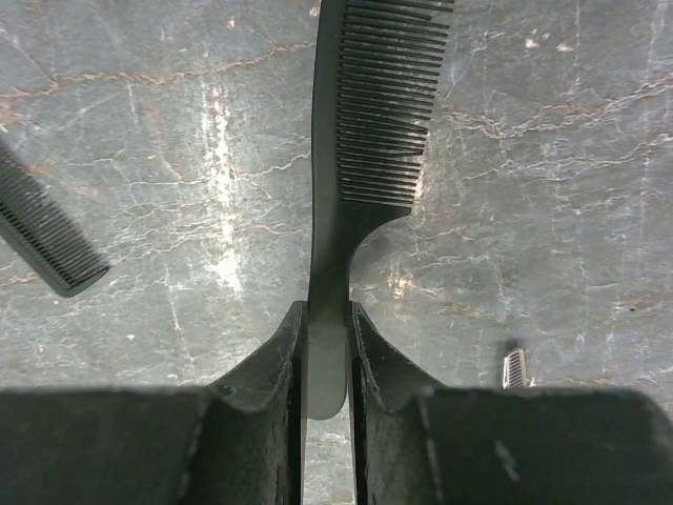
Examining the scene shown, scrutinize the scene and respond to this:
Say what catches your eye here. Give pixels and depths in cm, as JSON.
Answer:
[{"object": "black handled comb", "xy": [363, 116], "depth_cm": 12.5}]

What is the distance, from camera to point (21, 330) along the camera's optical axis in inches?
7.18

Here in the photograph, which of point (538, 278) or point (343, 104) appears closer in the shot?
point (343, 104)

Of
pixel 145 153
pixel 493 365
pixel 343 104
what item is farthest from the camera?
pixel 493 365

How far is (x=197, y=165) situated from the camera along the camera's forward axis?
0.487 ft

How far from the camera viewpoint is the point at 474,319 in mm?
171

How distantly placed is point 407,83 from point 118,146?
10.3cm

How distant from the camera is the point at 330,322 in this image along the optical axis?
5.99 inches

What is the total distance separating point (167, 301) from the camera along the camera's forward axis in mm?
173

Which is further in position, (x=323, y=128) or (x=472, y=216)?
(x=472, y=216)

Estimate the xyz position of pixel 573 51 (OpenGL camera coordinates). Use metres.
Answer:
(0.076, 0.064, -0.129)

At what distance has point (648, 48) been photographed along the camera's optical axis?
128mm

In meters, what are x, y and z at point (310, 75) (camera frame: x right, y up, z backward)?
(-0.008, 0.059, -0.135)

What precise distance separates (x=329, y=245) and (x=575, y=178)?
9.1 centimetres

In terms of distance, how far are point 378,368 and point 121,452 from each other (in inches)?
2.42

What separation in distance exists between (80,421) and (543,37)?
0.152m

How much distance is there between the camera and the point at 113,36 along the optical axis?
0.132 m

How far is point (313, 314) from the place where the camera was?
0.150 meters
